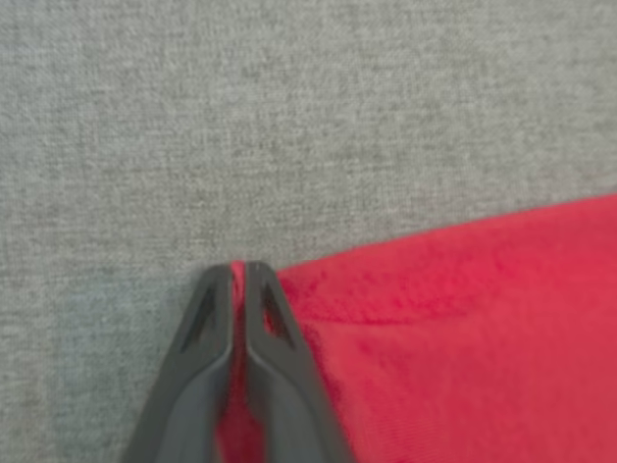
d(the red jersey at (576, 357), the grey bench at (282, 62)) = 8.3 cm
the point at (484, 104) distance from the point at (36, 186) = 9.0 cm
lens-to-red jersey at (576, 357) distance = 10.3 cm
